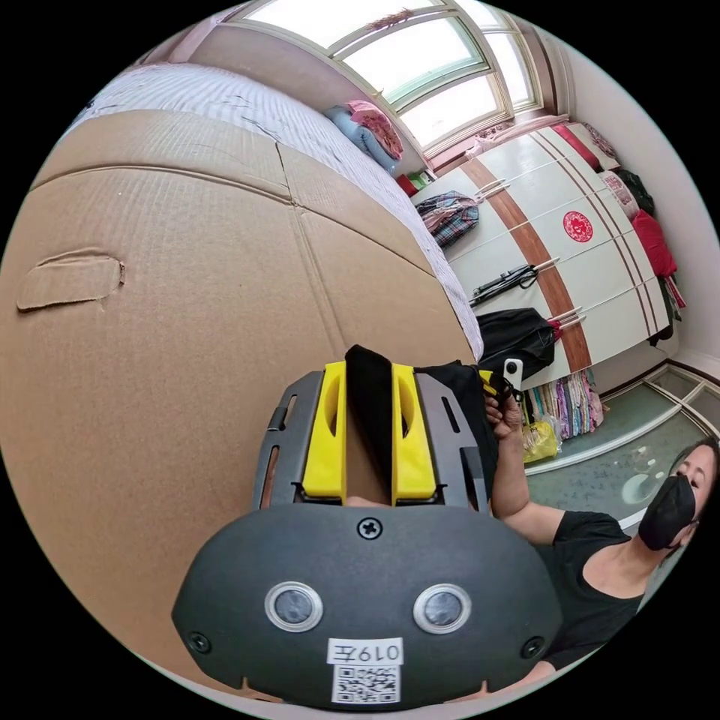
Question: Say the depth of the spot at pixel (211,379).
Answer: Its depth is about 154 mm.

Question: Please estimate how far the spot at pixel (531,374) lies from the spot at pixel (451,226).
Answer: 2013 mm or so.

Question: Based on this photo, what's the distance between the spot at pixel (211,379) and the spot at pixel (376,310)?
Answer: It comes to 308 mm.

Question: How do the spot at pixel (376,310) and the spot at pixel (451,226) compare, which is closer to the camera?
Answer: It's the spot at pixel (376,310).

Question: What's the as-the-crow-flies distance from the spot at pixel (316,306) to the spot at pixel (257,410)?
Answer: Approximately 161 mm.

